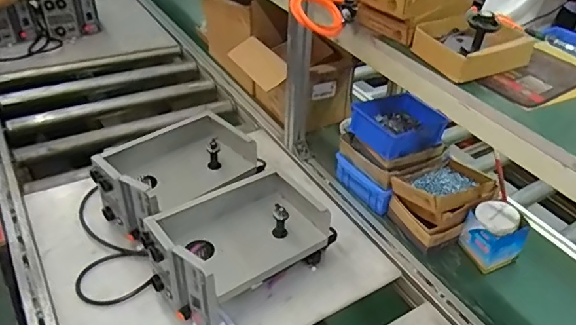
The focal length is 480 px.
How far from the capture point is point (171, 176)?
1029 mm

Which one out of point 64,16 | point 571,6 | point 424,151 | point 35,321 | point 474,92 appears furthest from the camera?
point 571,6

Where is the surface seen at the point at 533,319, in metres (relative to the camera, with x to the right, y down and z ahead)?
(0.466, 0.298, 0.877)

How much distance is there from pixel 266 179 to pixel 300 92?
0.313 m

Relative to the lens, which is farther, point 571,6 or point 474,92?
point 571,6

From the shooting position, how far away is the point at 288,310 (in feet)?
2.908

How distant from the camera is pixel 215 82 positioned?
156.6 centimetres

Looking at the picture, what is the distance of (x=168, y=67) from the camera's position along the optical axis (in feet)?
5.408

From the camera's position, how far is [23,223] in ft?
3.385

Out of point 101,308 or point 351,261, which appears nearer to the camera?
point 101,308

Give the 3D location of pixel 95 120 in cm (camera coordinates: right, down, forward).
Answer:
(-53.7, -11.7, 140.5)

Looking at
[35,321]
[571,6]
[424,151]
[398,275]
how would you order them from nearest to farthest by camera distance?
[35,321], [398,275], [424,151], [571,6]

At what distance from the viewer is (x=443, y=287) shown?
0.932 meters

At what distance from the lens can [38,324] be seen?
0.844 meters

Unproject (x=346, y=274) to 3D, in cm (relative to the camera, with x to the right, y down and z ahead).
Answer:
(11.8, 22.2, 95.0)

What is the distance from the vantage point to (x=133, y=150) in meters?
1.023

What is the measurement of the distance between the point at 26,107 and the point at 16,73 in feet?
0.590

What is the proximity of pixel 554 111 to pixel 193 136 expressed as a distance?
730 mm

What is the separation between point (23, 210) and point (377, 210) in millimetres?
758

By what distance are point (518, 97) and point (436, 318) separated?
1.395ft

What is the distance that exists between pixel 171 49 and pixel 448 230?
1.222 metres

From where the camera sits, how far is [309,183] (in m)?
1.166

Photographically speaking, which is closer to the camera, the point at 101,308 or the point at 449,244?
the point at 101,308
